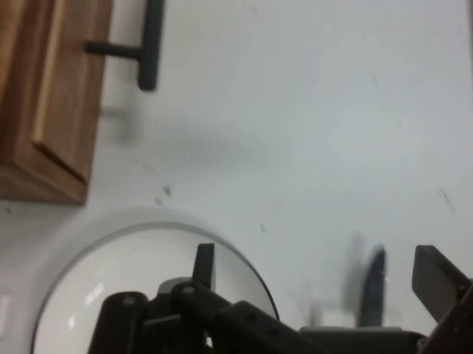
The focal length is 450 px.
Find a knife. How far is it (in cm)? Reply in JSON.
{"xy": [373, 283], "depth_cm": 36.8}
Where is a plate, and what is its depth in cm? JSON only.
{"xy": [96, 287], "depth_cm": 35.2}
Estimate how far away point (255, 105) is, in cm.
41.4
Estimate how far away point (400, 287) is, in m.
0.382
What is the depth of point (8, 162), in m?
0.249
